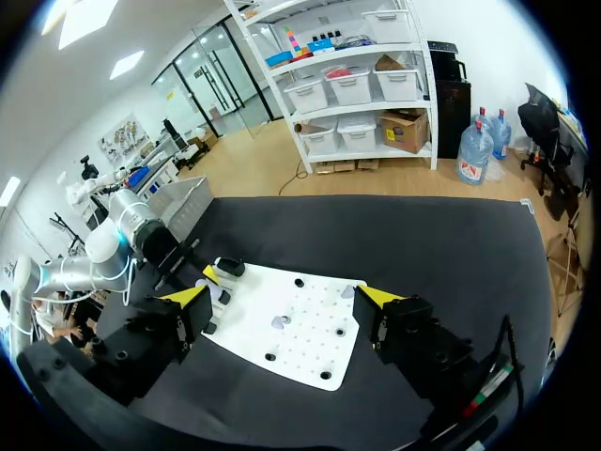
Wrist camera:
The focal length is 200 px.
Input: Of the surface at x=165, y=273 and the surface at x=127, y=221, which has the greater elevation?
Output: the surface at x=127, y=221
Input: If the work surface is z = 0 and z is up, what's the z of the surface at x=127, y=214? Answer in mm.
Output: 195 millimetres
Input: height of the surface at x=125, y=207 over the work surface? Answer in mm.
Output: 205 millimetres
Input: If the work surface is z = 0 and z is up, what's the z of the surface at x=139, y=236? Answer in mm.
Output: 169 millimetres
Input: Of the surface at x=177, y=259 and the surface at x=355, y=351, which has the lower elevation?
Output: the surface at x=355, y=351
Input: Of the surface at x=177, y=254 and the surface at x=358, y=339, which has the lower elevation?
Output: the surface at x=358, y=339
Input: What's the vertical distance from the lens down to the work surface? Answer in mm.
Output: 275 millimetres
